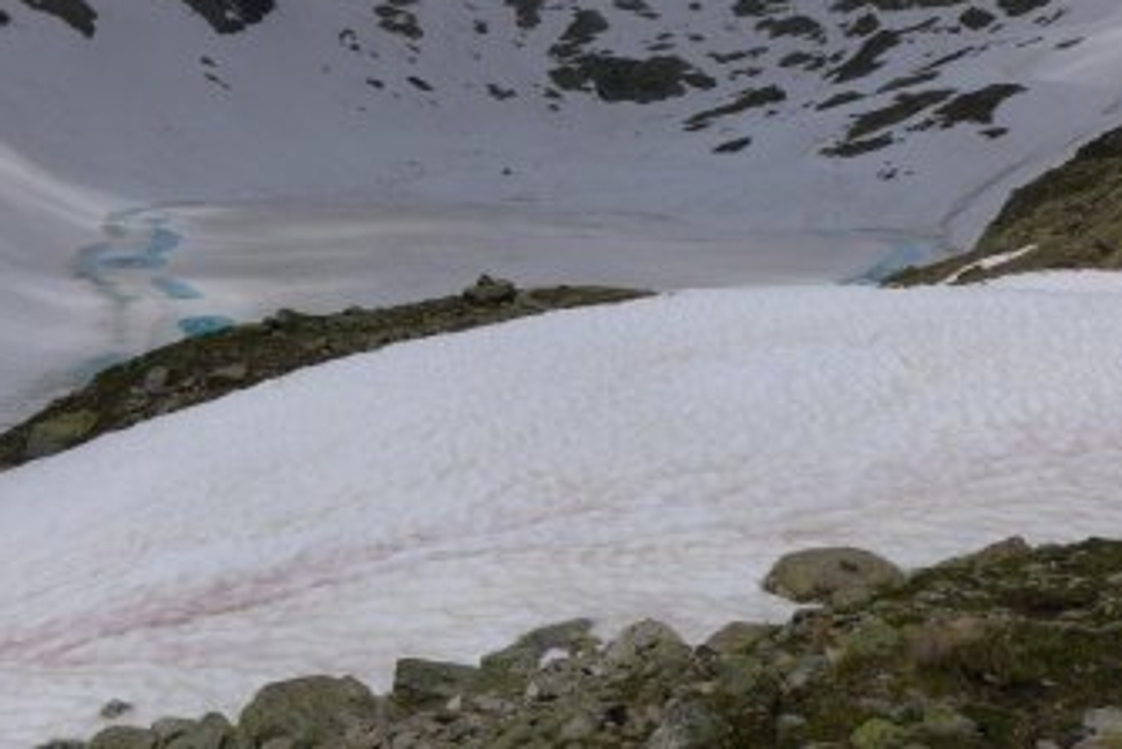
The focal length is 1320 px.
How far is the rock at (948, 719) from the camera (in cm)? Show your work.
Edge pixels: (921, 715), (977, 728)
Real size ≈ 30.9 cm
Size in pixels = √((977 - 921)² + (728 - 715)²) = 57 px
Depth = focal length · real size / size in pixels = 1320 · 30.9 / 57 = 715.6 cm
